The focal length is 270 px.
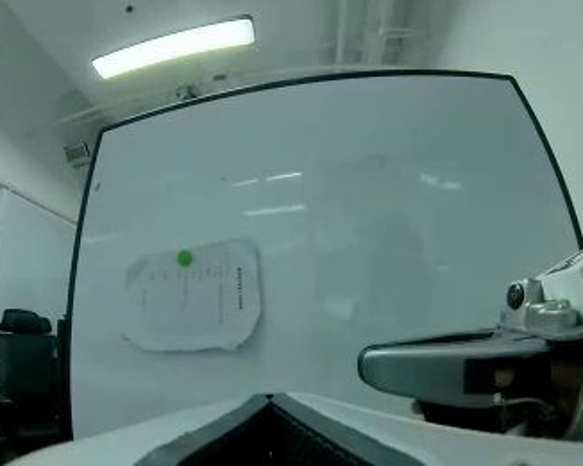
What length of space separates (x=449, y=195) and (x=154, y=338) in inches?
25.98

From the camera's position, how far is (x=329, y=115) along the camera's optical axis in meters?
0.604

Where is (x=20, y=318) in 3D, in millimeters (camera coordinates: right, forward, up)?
(-2015, 1376, -595)

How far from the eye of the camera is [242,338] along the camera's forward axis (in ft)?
1.498

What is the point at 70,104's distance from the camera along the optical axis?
7.885 feet

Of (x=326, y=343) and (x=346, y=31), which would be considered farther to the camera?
(x=346, y=31)

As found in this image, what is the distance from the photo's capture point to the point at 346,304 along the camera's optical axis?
463 mm

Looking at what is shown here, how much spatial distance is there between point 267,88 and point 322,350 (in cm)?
62.5

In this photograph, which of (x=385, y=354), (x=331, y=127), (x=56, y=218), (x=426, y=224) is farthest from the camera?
(x=56, y=218)

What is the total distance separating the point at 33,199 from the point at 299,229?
3.103 m

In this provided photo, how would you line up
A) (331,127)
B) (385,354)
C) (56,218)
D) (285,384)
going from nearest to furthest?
1. (385,354)
2. (285,384)
3. (331,127)
4. (56,218)

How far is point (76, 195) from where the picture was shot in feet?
8.958

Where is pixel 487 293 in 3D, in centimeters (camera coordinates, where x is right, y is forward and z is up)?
(36.5, 44.1, -10.3)

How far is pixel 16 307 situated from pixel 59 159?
5.707ft

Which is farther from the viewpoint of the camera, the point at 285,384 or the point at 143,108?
the point at 143,108

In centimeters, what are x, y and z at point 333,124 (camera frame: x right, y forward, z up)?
(9.6, 59.5, 24.6)

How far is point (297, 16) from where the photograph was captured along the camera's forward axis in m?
2.128

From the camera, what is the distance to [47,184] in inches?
89.83

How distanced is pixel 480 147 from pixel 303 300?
516 mm

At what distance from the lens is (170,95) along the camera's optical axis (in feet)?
8.037

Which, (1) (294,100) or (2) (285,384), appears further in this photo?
(1) (294,100)

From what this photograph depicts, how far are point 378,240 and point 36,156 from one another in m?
3.372

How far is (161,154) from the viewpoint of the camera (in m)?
0.628
